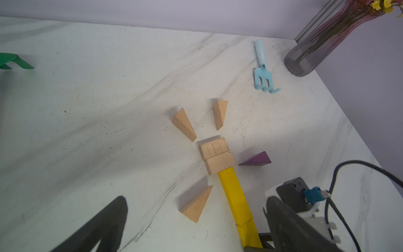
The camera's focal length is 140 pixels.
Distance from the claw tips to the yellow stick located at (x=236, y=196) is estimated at 20.4 cm.
